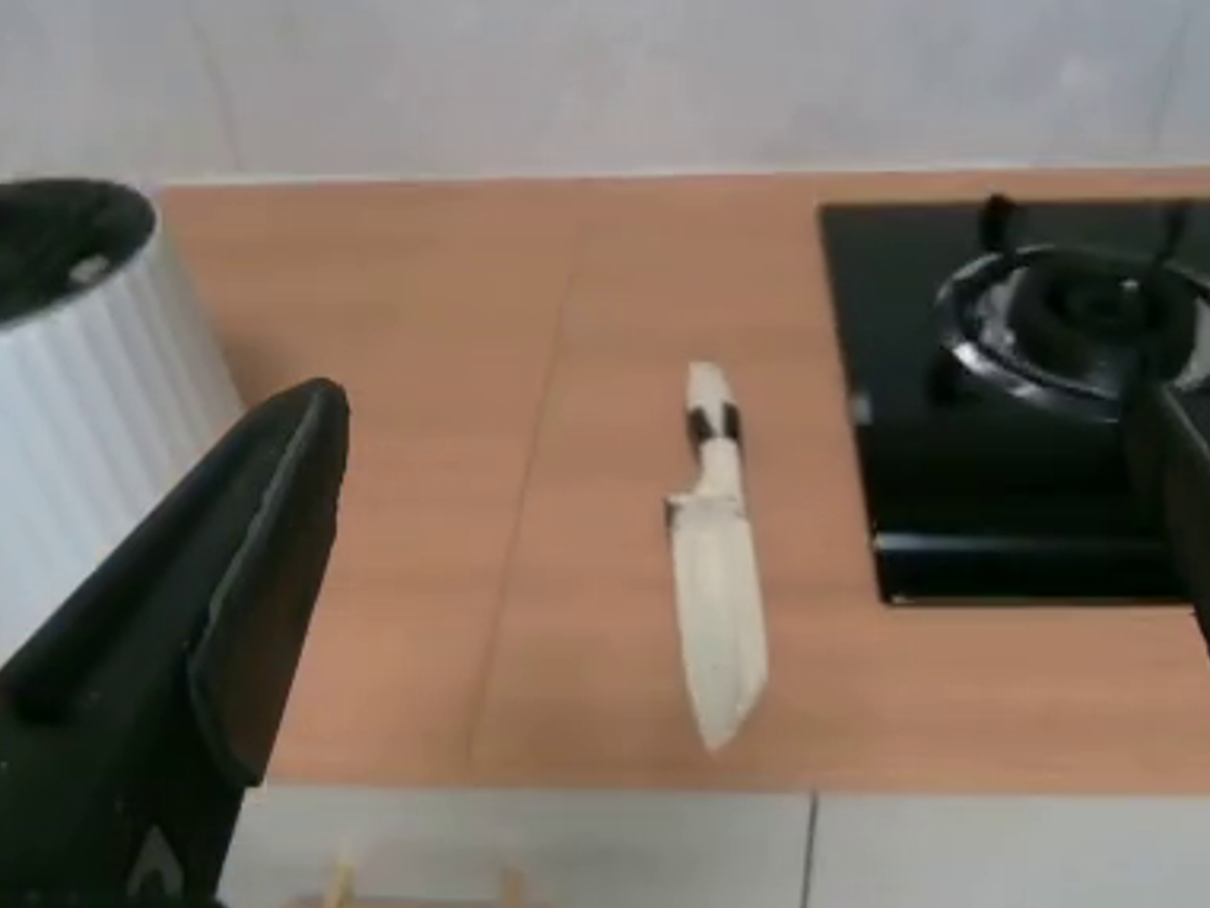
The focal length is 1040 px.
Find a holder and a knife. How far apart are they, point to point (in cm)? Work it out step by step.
Holder: at (23, 392), depth ~ 38.6 cm
Knife: at (716, 598), depth ~ 51.2 cm
Offset in the image plane ~ 28.1 cm
Depth offset = 51.2 - 38.6 = 12.6 cm
Straight-line distance = sqrt(offset in the image plane**2 + depth offset**2) = sqrt(28.1**2 + 12.6**2) = 30.8 cm
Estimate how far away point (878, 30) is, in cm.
82.1
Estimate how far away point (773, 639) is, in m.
0.506
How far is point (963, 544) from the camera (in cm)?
54.8
